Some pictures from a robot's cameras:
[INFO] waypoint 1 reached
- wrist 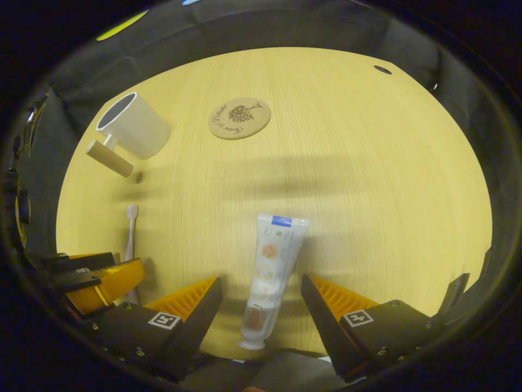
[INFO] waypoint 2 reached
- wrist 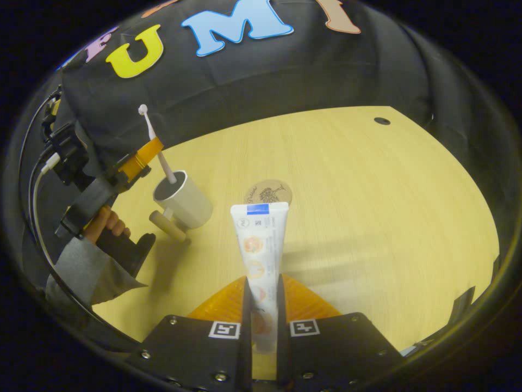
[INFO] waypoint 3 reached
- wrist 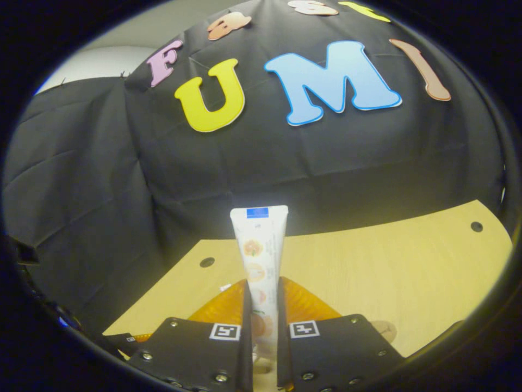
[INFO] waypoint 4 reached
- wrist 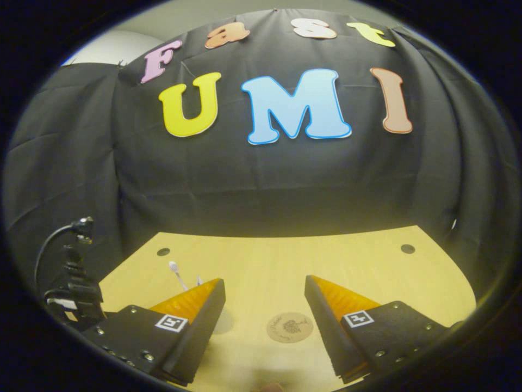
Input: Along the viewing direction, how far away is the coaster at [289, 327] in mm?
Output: 238
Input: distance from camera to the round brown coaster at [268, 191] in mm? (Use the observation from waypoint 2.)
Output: 335
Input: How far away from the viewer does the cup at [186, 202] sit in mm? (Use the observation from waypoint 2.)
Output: 269
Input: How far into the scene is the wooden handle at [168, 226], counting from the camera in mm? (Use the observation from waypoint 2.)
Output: 237
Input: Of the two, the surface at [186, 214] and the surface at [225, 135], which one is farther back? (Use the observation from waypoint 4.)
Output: surface at [186, 214]
